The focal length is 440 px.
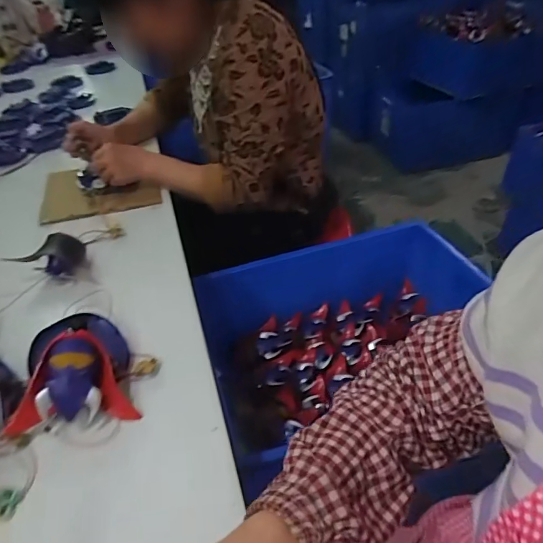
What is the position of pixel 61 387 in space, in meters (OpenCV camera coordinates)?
(-0.210, 0.116, 0.413)

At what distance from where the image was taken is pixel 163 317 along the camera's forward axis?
0.565 metres

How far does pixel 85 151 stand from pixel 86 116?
0.430 m

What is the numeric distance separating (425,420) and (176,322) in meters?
0.324

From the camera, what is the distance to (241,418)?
0.809 m

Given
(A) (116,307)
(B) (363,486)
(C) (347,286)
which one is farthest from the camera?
(C) (347,286)

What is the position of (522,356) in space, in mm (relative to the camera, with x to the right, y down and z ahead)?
(136, 47, 251)

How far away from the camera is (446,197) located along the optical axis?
6.763ft

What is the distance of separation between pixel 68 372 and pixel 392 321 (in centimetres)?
68.4

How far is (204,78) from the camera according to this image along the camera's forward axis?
2.683ft

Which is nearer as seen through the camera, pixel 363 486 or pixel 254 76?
pixel 363 486

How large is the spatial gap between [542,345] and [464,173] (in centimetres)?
220.0

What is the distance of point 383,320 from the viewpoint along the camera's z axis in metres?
0.955

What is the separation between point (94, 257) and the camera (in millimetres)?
676

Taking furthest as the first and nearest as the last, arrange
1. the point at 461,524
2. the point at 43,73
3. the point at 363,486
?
the point at 43,73
the point at 461,524
the point at 363,486

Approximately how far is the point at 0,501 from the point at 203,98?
0.739m

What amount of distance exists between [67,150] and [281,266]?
533mm

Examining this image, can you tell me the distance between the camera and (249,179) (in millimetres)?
789

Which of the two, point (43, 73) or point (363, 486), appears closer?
point (363, 486)

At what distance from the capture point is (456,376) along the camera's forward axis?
0.336 m

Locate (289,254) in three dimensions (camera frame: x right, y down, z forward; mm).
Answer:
(34, -33, 875)

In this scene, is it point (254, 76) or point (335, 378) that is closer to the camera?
point (254, 76)

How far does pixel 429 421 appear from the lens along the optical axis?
36.6cm
